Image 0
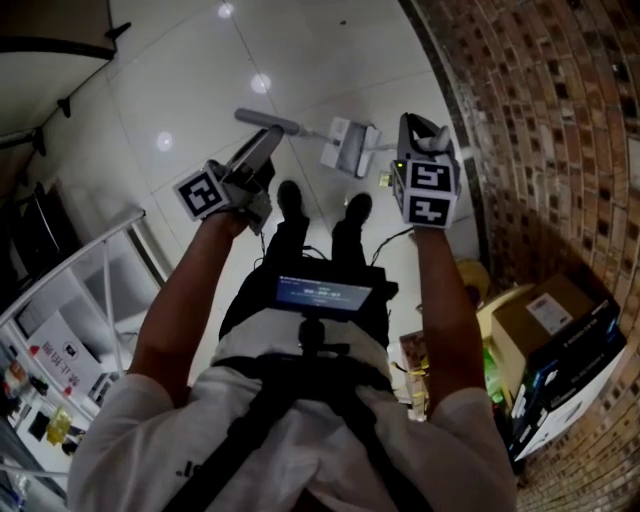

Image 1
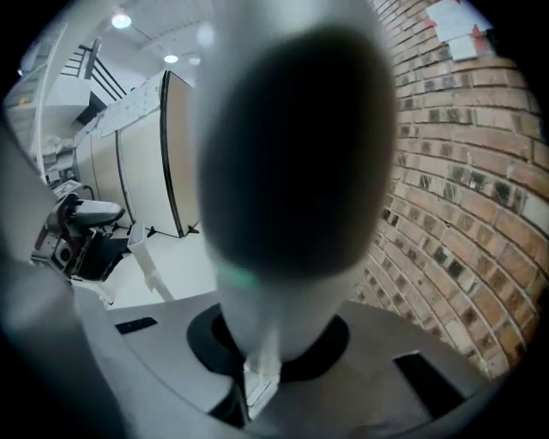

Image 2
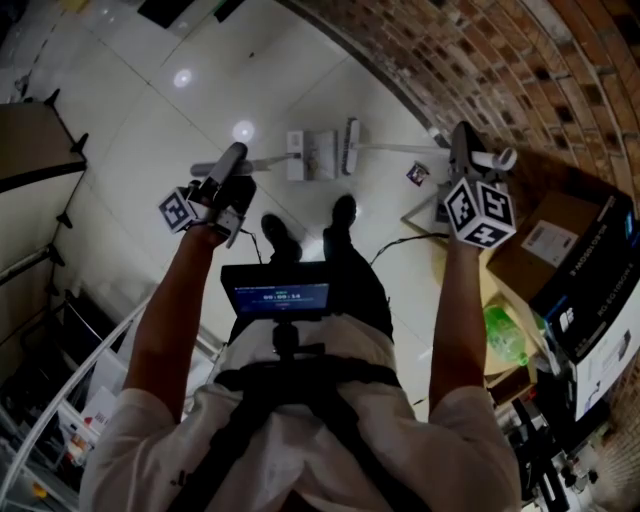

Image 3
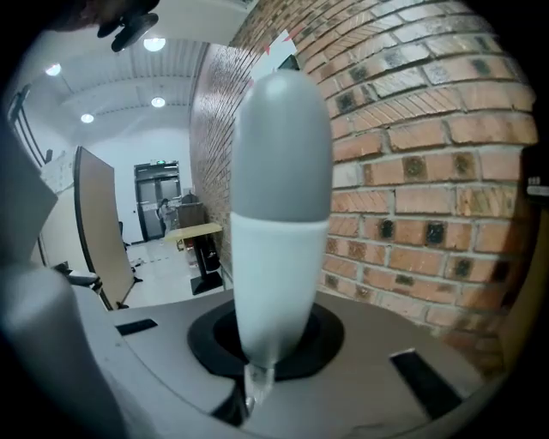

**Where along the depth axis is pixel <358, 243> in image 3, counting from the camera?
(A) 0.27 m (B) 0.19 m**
(A)

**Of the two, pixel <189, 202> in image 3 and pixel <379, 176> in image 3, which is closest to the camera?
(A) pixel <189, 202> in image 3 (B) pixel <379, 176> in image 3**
(B)

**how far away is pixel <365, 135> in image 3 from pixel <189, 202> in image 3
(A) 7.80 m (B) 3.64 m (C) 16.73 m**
(B)

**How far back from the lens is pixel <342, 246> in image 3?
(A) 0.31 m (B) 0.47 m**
(A)

